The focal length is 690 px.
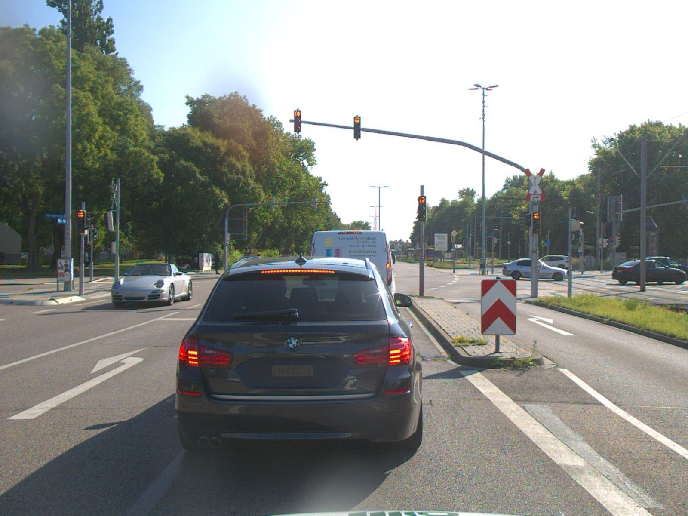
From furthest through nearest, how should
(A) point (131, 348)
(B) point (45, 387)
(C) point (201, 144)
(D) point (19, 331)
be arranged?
(C) point (201, 144) > (D) point (19, 331) > (A) point (131, 348) > (B) point (45, 387)

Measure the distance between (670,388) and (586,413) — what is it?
2147mm

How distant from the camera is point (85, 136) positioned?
48243 millimetres

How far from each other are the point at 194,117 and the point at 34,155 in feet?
64.5

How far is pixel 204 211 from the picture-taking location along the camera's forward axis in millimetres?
56385

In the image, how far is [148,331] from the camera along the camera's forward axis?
14415mm

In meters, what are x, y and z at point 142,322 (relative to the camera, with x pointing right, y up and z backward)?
(-4.72, -1.44, -16.49)

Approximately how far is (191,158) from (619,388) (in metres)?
52.6

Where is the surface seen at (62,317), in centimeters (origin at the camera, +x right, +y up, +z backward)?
(-724, -146, -1816)

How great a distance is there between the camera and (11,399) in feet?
24.9

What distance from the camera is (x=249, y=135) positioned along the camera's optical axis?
206 ft

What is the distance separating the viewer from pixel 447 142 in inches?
1055

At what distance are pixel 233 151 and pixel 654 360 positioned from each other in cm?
5327

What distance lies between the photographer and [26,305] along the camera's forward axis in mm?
22757

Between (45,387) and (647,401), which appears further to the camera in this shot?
(45,387)

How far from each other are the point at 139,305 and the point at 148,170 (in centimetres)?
3292

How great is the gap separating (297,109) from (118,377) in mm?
18856

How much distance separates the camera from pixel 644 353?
1099 cm

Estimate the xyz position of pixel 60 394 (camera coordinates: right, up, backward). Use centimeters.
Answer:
(-317, -146, -789)

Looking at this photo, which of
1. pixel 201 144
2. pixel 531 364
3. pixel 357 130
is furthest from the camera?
pixel 201 144

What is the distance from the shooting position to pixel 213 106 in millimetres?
67826

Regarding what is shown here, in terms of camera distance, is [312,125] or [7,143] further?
[7,143]

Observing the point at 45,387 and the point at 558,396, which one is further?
the point at 45,387
